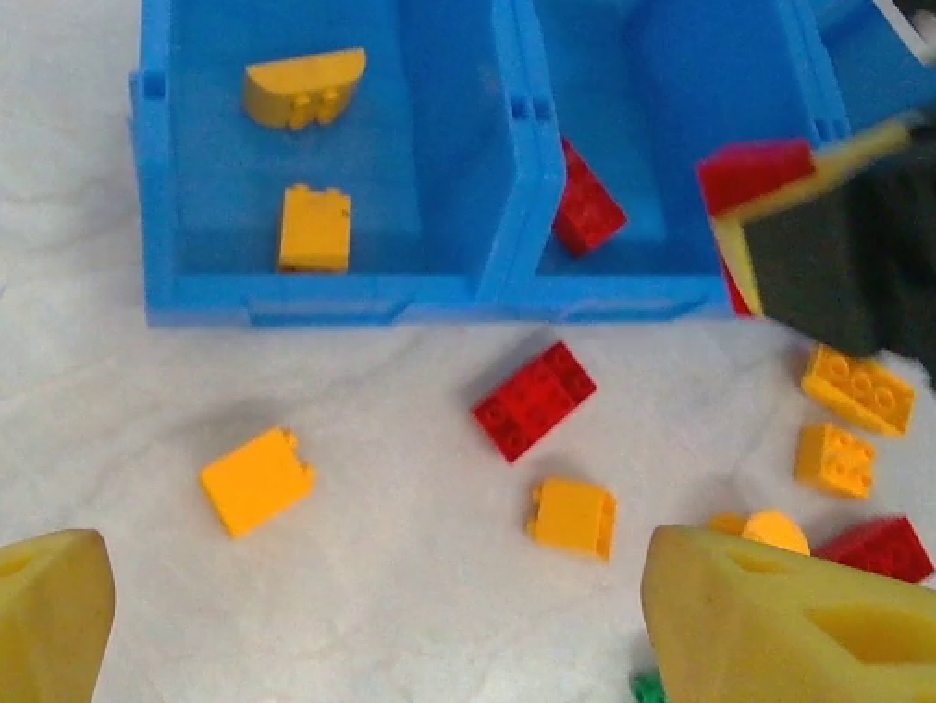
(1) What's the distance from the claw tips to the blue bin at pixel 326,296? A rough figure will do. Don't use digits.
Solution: twenty-two centimetres
